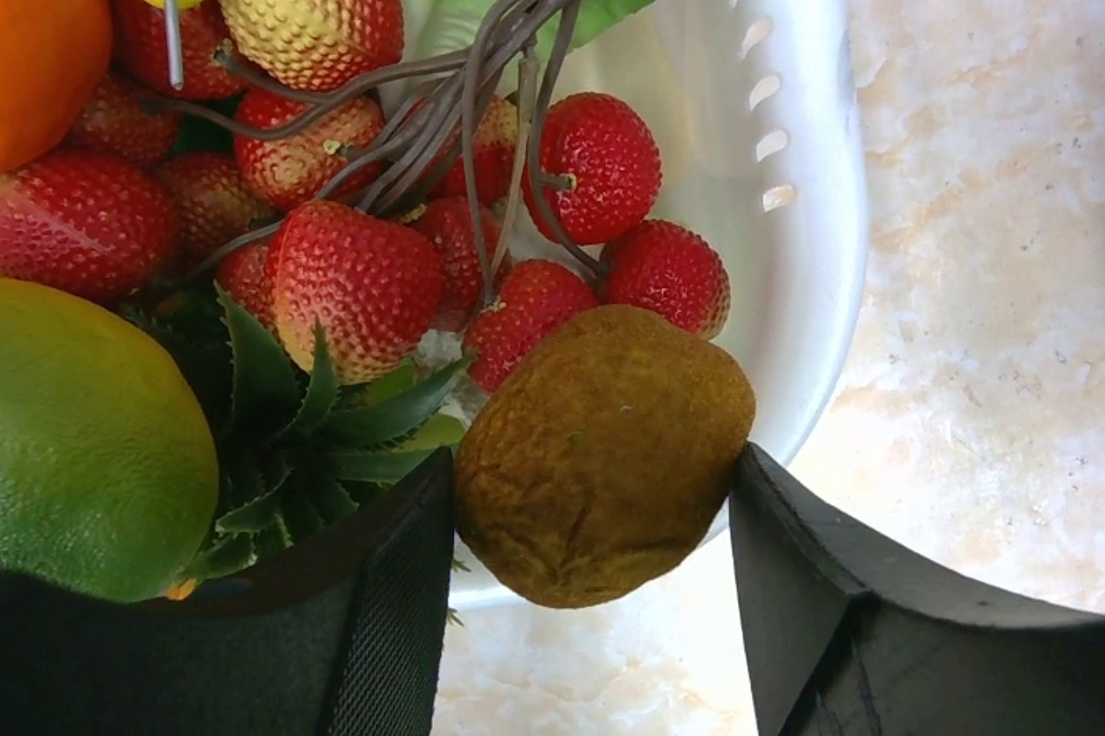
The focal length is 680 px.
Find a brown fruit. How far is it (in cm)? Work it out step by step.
Position in the image: (609, 434)
Endpoints: (520, 595), (677, 329)
Span in the image = √((677 - 520)² + (595 - 329)²) = 309 px
Physical span ≈ 6.0 cm
Distance = focal length × physical span / span in the image = 680 × 6.0 / 309 = 13.2 cm
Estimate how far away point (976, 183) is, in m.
0.277
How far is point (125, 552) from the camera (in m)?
0.117
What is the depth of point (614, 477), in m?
0.124
